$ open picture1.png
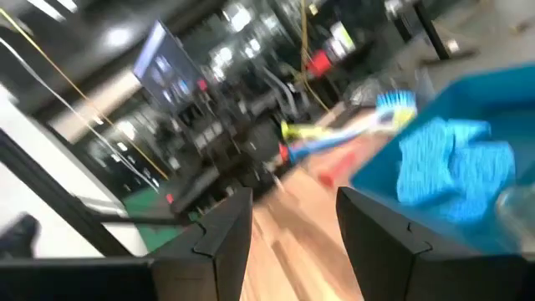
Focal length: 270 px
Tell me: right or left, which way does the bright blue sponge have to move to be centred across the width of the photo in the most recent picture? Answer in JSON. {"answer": "left"}
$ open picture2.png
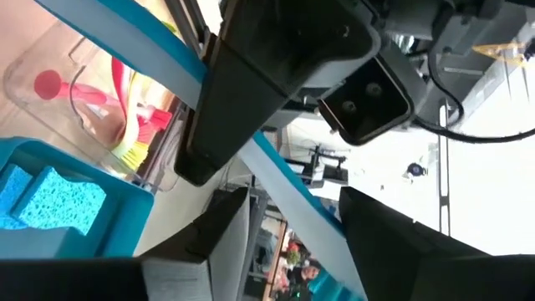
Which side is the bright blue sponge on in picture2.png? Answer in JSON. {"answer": "left"}
